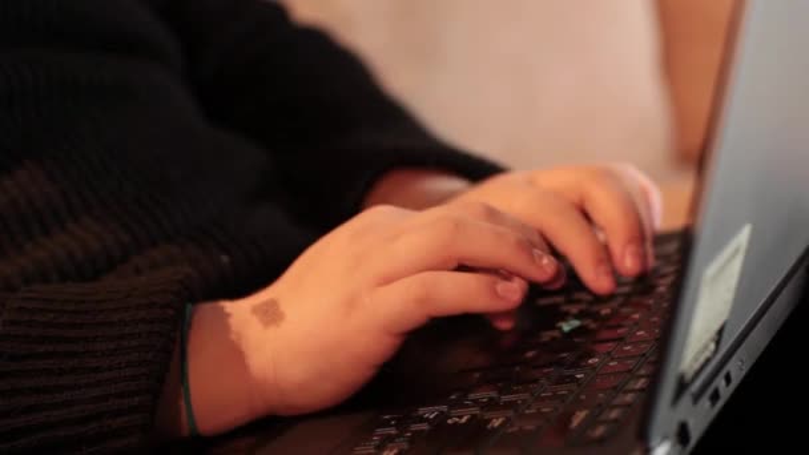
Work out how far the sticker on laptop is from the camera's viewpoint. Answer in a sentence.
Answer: The camera is 56.9 centimetres from the sticker on laptop.
